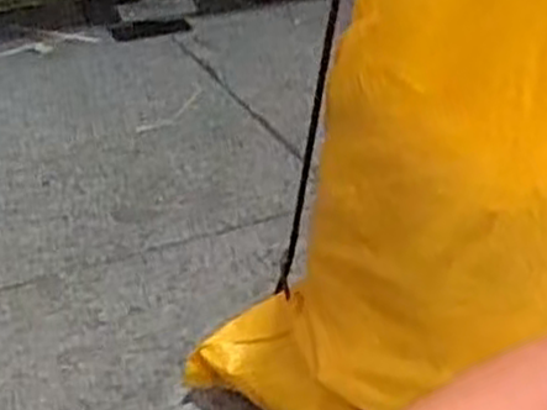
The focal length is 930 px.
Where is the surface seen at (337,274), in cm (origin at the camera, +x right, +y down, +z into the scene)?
(7.9, 8.8, 121.4)

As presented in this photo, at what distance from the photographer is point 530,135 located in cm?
98.5

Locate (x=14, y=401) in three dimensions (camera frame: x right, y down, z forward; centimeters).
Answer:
(-40.3, 30.7, 143.0)

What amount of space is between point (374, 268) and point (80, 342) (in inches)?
23.84

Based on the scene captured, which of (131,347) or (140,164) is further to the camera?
(140,164)

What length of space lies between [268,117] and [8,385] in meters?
1.01

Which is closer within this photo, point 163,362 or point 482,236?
point 482,236

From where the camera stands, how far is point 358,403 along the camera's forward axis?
1.17 meters

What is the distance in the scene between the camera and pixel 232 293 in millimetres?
1707

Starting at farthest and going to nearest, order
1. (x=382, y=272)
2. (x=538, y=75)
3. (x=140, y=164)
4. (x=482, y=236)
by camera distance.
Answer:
1. (x=140, y=164)
2. (x=382, y=272)
3. (x=482, y=236)
4. (x=538, y=75)

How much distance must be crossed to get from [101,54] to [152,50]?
0.628 ft

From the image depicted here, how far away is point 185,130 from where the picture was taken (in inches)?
82.27

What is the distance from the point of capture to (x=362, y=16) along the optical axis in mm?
1174

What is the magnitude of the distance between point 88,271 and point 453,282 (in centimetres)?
81.2

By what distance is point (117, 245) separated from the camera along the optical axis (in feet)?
5.81

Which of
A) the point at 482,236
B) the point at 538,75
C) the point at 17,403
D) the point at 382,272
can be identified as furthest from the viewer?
the point at 17,403

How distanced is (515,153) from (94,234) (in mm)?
993

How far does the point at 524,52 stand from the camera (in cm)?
97.2

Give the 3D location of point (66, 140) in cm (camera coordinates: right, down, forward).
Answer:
(-45.8, -14.3, 202.7)

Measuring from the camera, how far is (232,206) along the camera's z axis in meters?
1.90

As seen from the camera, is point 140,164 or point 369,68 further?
point 140,164

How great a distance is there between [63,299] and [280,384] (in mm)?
452

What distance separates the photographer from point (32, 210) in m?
1.83
